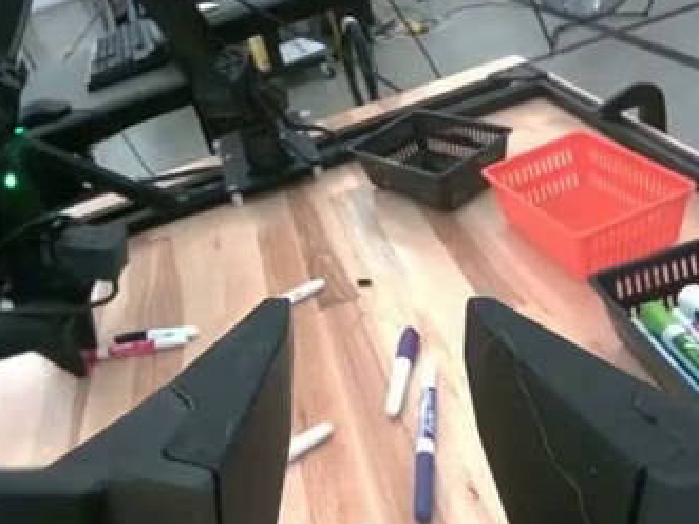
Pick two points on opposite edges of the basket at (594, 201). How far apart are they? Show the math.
Real size ≈ 13.1 cm
Edges: (517, 230), (666, 171)
Size in the image = √((666 - 517)² + (230 - 171)²) = 160 px
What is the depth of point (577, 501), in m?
0.070
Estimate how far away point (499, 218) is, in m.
0.667
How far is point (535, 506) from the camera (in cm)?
8.1
